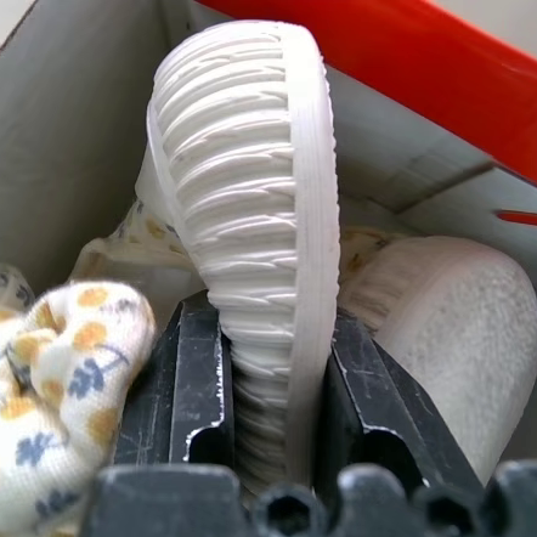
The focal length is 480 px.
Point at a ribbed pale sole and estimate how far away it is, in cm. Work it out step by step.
Position in the image: (255, 266)
Opposite edges: (192, 262), (339, 248)
Apparent size = √((339 − 192)² + (262 − 248)²) = 148 px
Real size ≈ 2.1 cm
Distance from the camera = focal length × real size / apparent size = 480 × 2.1 / 148 = 6.8 cm
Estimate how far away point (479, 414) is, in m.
0.094
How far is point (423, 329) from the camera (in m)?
0.096
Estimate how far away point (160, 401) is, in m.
0.060
